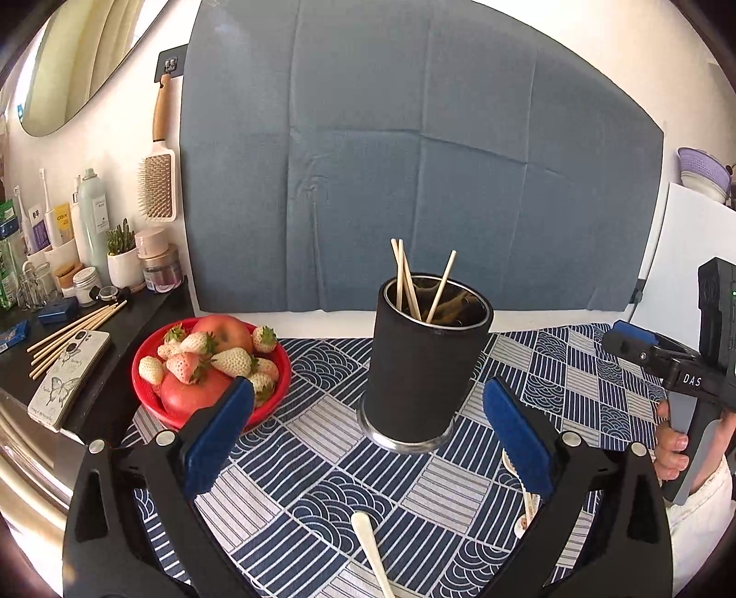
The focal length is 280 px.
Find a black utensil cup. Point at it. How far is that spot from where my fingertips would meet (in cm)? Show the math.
Where the fingertips would meet: pixel (366, 373), depth ≈ 13.1 cm
Black utensil cup: pixel (422, 364), depth ≈ 22.2 cm
Forward = object depth − fingertip depth = 22.2 − 13.1 = 9.1 cm
Right of the fingertips ≈ 4.6 cm
Down from the fingertips ≈ 1.8 cm
Distance = √(forward² + right² + down²) = √(9.1² + 4.6² + 1.8²) = 10.4 cm
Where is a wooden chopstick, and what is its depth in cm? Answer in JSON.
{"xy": [445, 277], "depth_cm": 28.4}
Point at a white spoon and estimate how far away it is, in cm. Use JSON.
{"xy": [361, 524], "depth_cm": 19.2}
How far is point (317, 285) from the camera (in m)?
0.476
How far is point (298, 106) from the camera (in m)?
0.331
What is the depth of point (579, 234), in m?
0.483
